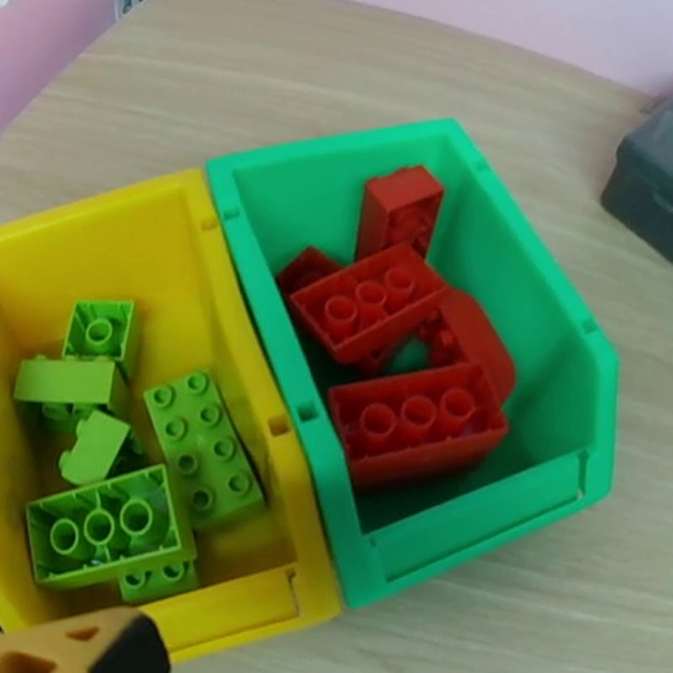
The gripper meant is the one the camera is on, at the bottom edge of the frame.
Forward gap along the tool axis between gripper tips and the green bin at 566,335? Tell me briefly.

Still 15.7 centimeters.

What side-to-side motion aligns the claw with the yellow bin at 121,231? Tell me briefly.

About 12.9 centimeters to the left, I think.

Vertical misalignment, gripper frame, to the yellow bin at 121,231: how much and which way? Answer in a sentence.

Go 2.0 centimeters up.

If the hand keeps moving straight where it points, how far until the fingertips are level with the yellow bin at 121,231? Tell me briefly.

17.6 centimeters along the approach axis.

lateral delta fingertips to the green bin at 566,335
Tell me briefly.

Probably 5.5 centimeters to the right.

